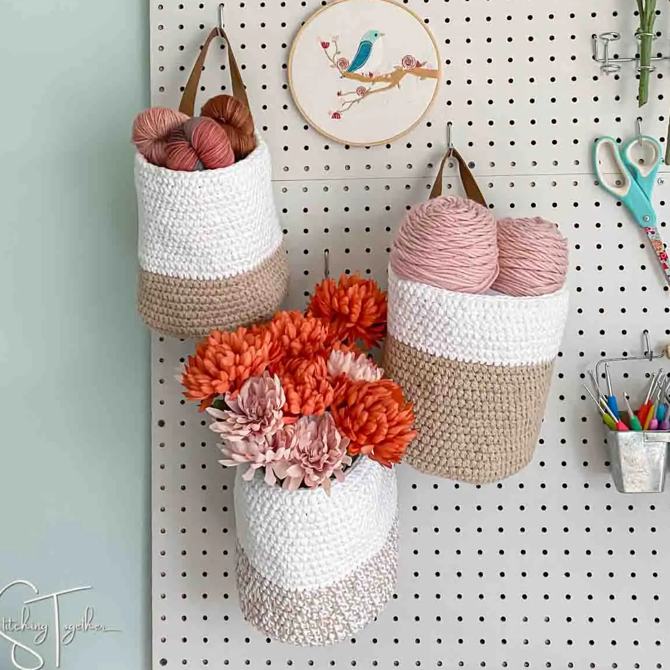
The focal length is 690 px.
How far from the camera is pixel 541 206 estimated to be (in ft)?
2.83

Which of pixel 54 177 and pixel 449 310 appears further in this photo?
pixel 54 177

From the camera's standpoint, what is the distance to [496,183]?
86cm

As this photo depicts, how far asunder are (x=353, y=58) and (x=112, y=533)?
70cm

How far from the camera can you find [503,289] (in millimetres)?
725

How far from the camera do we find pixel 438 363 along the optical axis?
0.72 meters

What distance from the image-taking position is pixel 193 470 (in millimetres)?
904

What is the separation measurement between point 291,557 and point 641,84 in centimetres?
68

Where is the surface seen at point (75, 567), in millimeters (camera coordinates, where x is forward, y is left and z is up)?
(942, 353, -317)

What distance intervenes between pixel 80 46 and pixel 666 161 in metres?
0.76

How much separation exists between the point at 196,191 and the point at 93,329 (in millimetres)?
322

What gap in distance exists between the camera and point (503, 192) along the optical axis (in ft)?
2.83

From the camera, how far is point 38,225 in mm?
935

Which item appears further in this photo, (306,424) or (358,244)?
(358,244)

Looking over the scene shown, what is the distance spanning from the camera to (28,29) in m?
0.92

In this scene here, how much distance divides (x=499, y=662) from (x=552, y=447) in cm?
28

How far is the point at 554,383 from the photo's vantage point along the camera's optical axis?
2.86 ft

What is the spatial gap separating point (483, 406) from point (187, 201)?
14.7 inches

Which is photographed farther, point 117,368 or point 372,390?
point 117,368

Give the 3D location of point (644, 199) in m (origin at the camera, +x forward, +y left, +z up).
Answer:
(0.84, -0.37, 0.16)

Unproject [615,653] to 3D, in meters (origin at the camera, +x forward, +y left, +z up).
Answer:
(0.87, -0.35, -0.40)
